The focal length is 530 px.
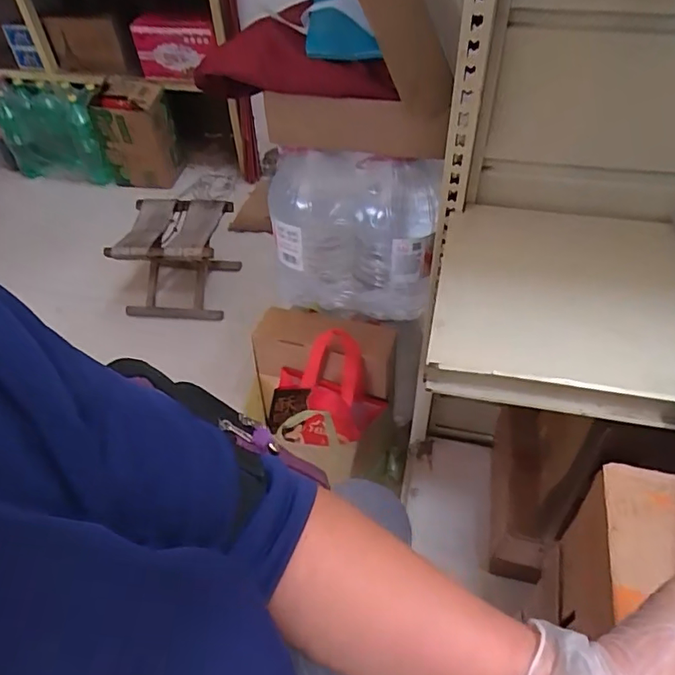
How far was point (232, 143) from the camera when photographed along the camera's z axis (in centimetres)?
210.9

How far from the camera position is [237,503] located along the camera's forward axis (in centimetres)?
28.2

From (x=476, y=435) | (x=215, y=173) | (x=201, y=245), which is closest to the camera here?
(x=476, y=435)

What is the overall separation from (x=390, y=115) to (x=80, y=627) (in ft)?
2.26

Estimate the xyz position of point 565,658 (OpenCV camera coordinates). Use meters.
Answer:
(0.106, 0.149, 0.246)

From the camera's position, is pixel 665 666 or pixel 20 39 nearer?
pixel 665 666

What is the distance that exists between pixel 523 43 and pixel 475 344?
13.19 inches

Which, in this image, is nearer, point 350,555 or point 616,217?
point 350,555

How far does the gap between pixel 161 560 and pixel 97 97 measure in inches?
79.39

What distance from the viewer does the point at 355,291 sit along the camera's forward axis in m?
1.00

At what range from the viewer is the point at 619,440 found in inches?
23.46

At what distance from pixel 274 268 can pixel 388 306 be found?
700 mm

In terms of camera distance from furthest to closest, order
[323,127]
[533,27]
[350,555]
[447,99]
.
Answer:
[323,127] → [447,99] → [533,27] → [350,555]

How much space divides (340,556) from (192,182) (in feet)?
6.59

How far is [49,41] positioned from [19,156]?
0.45 meters

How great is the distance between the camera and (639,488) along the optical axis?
43.2 cm

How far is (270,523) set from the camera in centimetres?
29.4

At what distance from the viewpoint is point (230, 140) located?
2116mm

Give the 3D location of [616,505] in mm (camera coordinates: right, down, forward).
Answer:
(220, 133, 419)

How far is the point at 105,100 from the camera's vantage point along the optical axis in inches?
70.38

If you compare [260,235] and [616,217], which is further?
[260,235]

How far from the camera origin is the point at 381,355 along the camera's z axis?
3.036 ft

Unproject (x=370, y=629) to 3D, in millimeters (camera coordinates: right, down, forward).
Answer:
(17, 152, 276)
